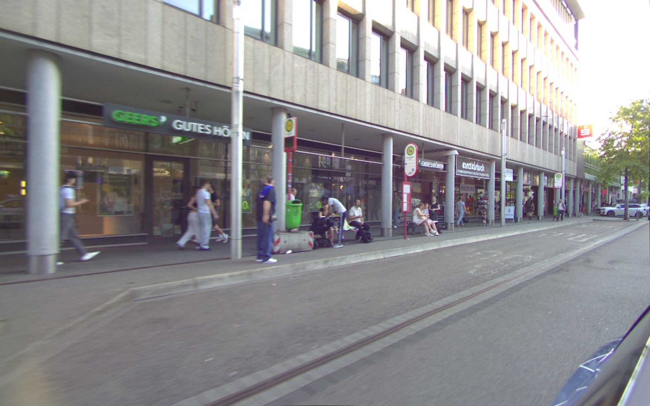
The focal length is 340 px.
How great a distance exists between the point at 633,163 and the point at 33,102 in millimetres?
44133

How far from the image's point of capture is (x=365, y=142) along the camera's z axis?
15.4m

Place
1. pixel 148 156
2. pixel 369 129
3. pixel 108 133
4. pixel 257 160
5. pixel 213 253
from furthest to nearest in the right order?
pixel 257 160, pixel 369 129, pixel 108 133, pixel 148 156, pixel 213 253

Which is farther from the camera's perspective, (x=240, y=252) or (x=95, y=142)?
(x=95, y=142)

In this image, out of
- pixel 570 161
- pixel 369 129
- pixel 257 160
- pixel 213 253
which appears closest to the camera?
pixel 213 253

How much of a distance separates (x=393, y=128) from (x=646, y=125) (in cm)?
3180

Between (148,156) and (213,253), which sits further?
(148,156)

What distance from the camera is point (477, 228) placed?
1605 centimetres

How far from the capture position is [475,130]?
17.1 m

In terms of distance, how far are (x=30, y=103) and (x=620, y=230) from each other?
985 inches

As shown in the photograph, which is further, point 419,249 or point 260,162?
point 260,162

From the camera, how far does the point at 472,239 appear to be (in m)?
12.5

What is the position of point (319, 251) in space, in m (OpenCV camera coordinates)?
(-0.03, 1.30, 8.64)

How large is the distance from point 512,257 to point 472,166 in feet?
31.9

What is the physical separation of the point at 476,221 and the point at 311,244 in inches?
665

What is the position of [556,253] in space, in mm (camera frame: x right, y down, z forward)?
(7012, 1559, 9994)

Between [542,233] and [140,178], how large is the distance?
54.6ft

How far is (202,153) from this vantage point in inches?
509

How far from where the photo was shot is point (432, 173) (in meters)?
24.4

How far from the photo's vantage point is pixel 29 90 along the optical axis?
587cm

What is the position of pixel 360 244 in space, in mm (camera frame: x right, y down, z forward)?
(1165, 1300, 9940)

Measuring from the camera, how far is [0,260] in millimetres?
7132

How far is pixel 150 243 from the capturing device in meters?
9.95
